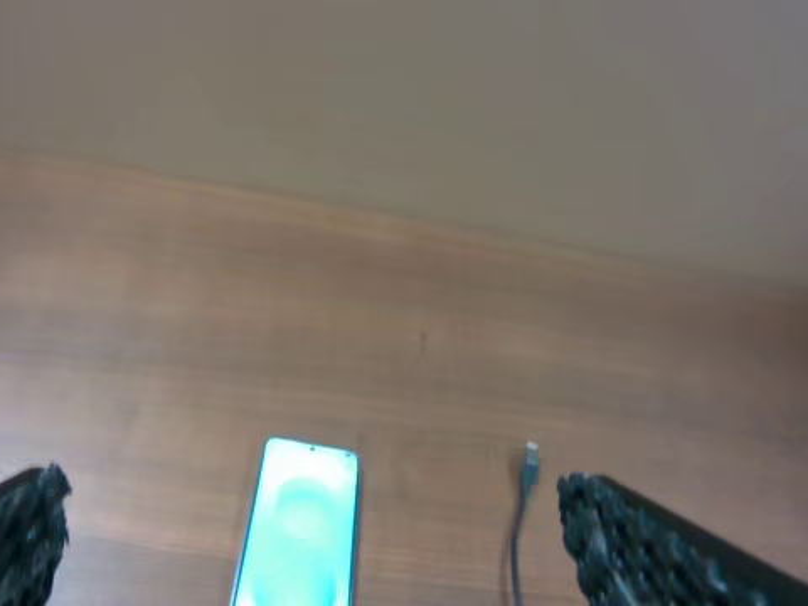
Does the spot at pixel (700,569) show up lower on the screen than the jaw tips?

Yes.

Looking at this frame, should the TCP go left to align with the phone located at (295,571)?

yes

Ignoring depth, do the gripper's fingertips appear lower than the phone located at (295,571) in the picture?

No.

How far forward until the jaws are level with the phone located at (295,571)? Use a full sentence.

Along the gripper's pointing direction, the phone located at (295,571) lies ahead of the fingertips by 0.155 meters.

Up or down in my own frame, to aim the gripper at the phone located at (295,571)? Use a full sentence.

To aim directly at the phone located at (295,571), the end effector must shift, in its own frame, down.

